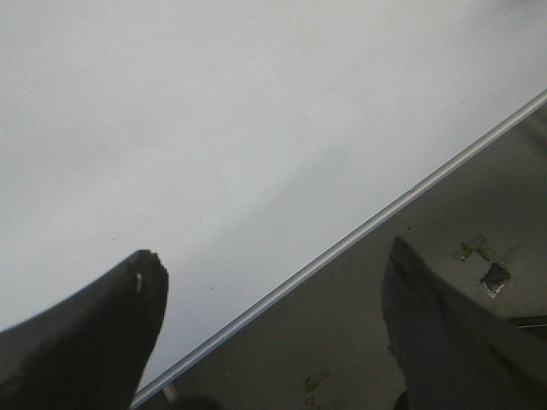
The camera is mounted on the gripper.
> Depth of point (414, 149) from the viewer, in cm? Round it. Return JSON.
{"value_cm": 46}
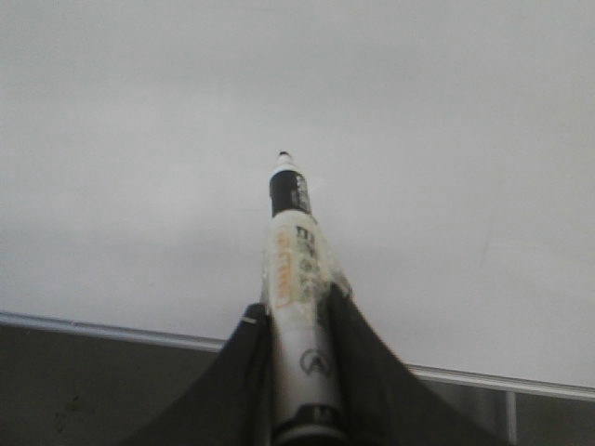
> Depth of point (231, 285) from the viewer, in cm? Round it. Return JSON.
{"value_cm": 40}
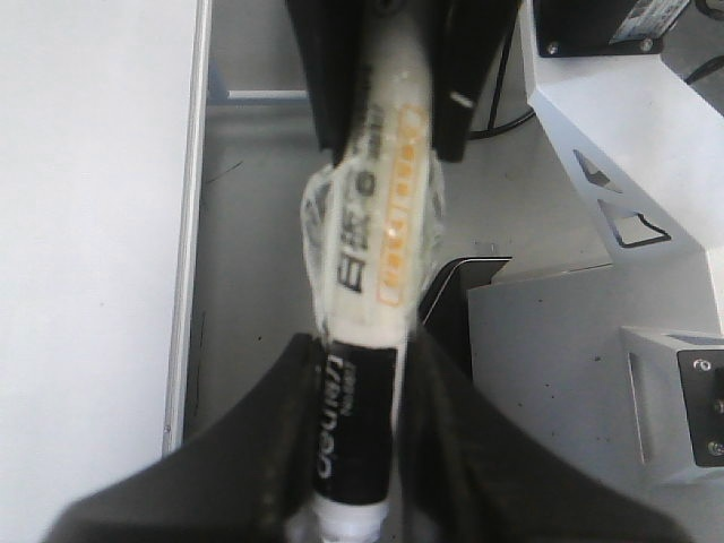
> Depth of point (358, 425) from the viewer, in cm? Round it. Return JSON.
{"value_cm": 10}
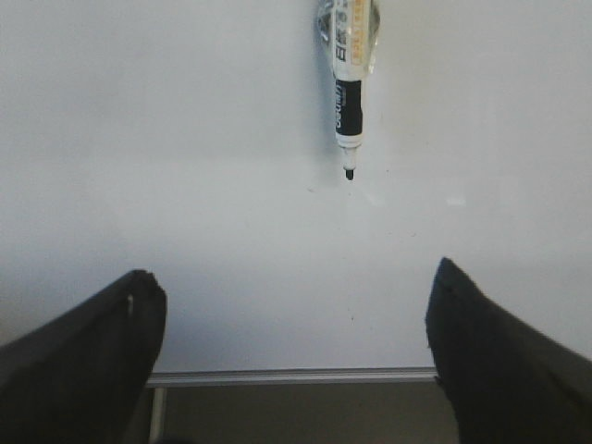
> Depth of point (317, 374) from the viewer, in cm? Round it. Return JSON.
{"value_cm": 38}
